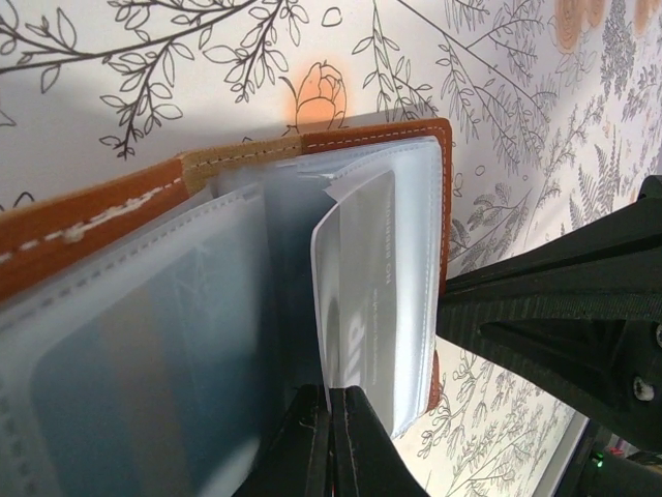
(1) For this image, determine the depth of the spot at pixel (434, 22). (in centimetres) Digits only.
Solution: 13.2
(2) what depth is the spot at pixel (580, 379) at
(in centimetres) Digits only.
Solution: 14.6
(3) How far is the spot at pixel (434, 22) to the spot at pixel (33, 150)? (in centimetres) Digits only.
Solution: 11.3
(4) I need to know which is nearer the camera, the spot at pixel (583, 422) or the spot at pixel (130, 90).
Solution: spot at pixel (130, 90)
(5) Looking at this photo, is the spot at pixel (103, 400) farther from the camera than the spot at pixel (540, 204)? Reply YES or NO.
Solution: NO.
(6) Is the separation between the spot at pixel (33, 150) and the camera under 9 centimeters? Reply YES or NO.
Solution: YES.
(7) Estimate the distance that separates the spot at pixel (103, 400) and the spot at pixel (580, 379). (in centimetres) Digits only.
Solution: 14.0
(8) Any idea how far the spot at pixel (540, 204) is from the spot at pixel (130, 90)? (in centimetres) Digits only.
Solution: 20.7
